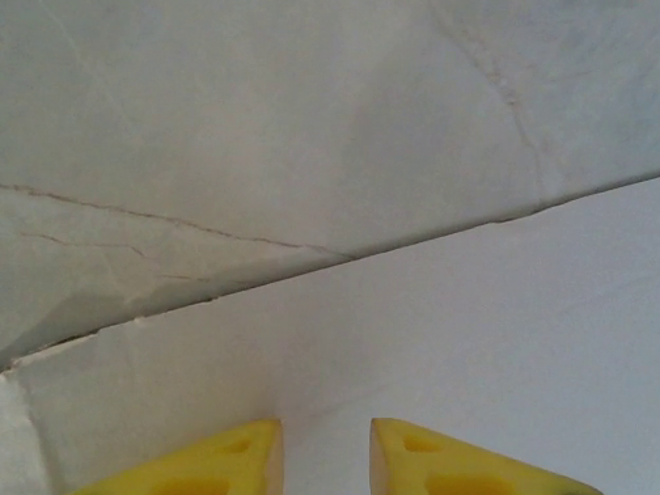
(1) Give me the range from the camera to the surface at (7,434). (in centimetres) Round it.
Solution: 8
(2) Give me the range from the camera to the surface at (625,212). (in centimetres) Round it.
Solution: 14
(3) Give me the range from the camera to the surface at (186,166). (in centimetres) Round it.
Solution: 7
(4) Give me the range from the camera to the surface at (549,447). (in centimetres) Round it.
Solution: 17
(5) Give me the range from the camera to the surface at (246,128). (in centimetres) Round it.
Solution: 8
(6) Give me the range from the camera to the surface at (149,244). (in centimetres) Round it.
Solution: 8
